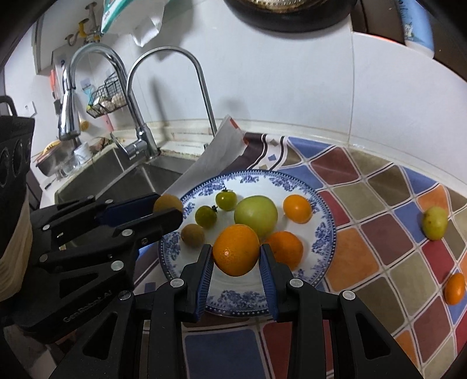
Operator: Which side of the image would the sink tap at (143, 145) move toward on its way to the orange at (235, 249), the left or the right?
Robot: Right
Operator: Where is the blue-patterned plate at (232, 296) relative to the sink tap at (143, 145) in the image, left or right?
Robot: Right
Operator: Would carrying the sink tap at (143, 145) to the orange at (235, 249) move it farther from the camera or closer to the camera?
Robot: Closer
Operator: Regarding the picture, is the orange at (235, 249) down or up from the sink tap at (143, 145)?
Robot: Down
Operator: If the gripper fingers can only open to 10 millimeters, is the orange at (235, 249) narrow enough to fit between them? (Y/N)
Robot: N
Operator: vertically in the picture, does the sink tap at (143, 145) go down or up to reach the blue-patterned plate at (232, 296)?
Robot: Down
